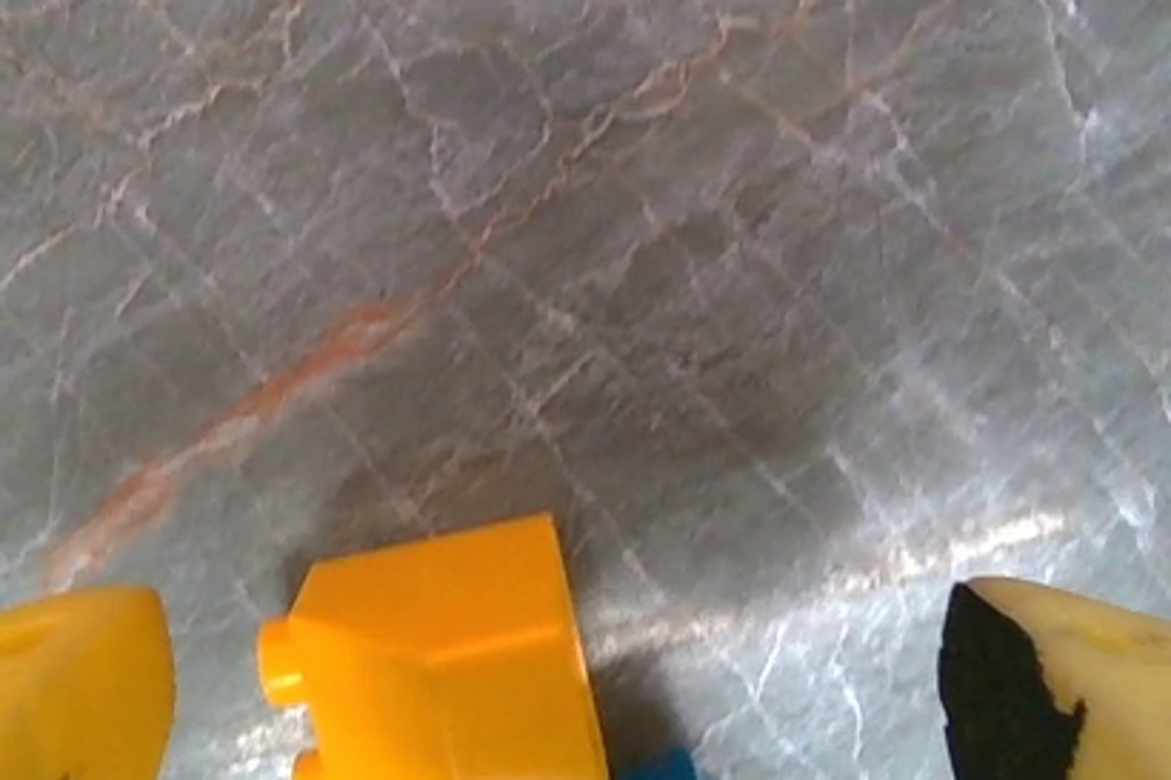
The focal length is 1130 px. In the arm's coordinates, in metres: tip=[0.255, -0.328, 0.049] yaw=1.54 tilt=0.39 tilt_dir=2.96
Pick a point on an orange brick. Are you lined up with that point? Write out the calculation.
Orange brick: pixel (438, 710)
Spot straight below the gripper: (531, 592)
Offset right in the picture ≈ -0.009 m
Offset up in the picture ≈ -0.009 m
Picture right, in the arm's axes = (cos(yaw), sin(yaw)) = (cos(1.54), sin(1.54)) = (0.031, 1.000)
Picture up, in the arm's axes = (-sin(yaw), cos(yaw)) = (-1.000, 0.031)
Move = offset right × picture right + offset up × picture up = -0.009 × (0.031, 1.000) + (-0.009) × (-1.000, 0.031) = (0.009, -0.009) m
Goal = tip + move = (0.255, -0.328) + (0.009, -0.009) = (0.264, -0.337) m
Length of the move = √(0.009² + (-0.009)²) = 0.013 m
Lined up (within 0.02 m)? 0.013 < 0.02, so yes
